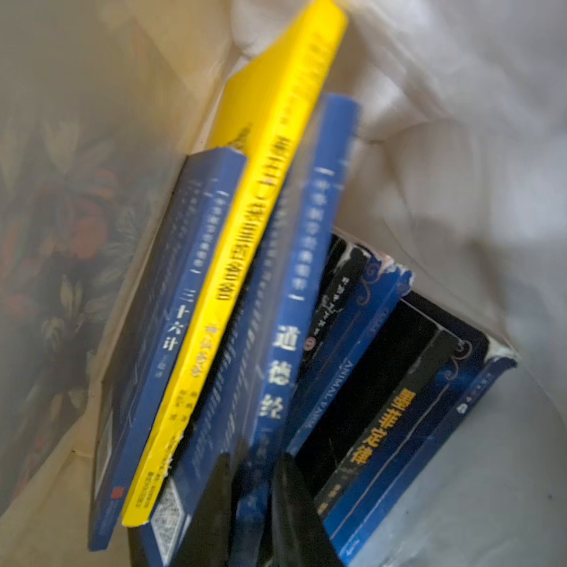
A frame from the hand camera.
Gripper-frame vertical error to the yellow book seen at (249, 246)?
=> up by 4.9 cm
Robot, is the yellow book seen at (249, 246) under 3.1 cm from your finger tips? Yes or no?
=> no
